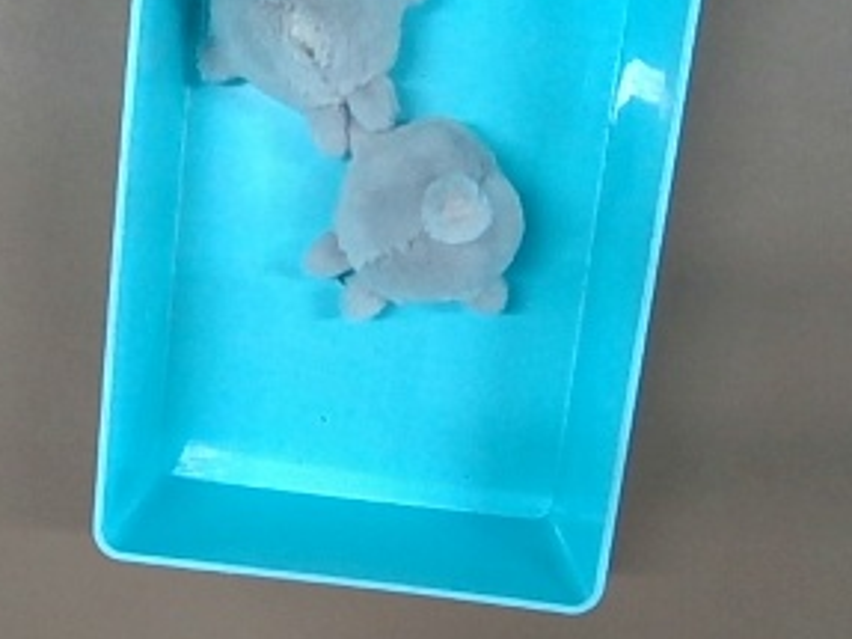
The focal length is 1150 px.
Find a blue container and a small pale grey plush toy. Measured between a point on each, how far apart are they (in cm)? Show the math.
Blue container: pixel (420, 450), depth ≈ 63.2 cm
Small pale grey plush toy: pixel (307, 4), depth ≈ 51.8 cm
Difference across the image ≈ 21.9 cm
Depth difference = 63.2 - 51.8 = 11.4 cm
Straight-line distance = √(difference across the image² + depth difference²) = √(21.9² + 11.4²) = 24.7 cm
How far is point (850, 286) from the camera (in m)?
0.604
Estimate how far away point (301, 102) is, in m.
0.552
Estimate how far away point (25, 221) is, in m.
0.618
